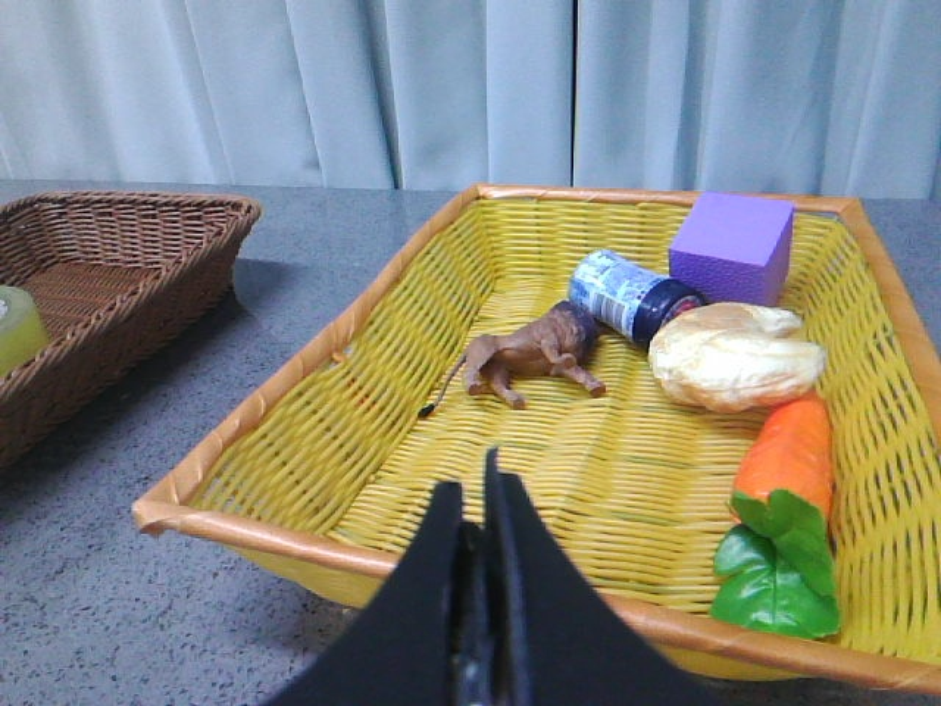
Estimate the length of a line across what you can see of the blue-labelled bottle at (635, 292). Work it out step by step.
Actual size ≈ 4.2 cm
Opposite edges: (617, 330), (648, 269)
Size in the image = √((648 − 617)² + (330 − 269)²) = 68 px
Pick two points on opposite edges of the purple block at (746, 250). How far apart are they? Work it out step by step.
Actual size ≈ 7.7 cm
Opposite edges: (671, 242), (790, 255)
Size in the image = √((790 − 671)² + (255 − 242)²) = 120 px
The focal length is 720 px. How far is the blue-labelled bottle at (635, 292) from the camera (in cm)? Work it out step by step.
Depth = focal length × actual size / size in the image = 720 × 4.2 / 68 = 44.5 cm
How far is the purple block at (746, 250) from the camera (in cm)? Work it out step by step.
Depth = focal length × actual size / size in the image = 720 × 7.7 / 120 = 46.2 cm
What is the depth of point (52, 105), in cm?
85.4
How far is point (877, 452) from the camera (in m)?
0.320
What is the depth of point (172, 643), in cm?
30.8
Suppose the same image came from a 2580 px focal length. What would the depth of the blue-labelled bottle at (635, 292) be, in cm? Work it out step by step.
Depth = focal length × actual size / size in the image = 2580 × 4.2 / 68 = 159.4 cm
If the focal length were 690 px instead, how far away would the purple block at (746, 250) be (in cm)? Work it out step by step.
Depth = focal length × actual size / size in the image = 690 × 7.7 / 120 = 44.3 cm
